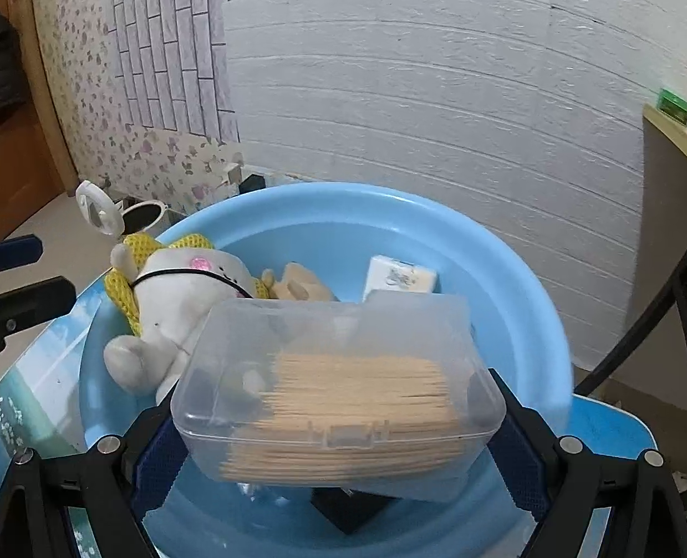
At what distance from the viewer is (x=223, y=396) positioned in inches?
3.36

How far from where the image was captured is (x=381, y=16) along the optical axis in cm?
47.4

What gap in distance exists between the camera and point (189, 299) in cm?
14.8

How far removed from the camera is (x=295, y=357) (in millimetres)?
99

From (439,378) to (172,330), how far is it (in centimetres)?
11.8

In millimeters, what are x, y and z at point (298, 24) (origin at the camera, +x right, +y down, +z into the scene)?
(-88, -519, 548)

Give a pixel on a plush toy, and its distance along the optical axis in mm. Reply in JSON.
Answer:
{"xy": [179, 294], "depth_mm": 147}

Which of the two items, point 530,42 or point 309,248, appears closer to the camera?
point 309,248

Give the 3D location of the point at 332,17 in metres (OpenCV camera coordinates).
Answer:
(-0.017, -0.501, 0.510)

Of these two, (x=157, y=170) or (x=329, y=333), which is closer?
(x=329, y=333)

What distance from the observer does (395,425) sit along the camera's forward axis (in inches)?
3.20

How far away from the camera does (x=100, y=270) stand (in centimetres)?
111.4

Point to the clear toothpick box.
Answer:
[335,388]

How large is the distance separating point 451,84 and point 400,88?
10.0 centimetres

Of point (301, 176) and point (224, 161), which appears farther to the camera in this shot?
point (224, 161)

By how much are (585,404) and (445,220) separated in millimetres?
190

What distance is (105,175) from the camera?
1410 millimetres

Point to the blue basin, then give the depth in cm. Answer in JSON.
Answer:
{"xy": [529, 327], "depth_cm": 16.0}

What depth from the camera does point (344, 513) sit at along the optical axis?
0.449ft

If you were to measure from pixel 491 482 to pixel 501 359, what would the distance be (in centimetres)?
8.1
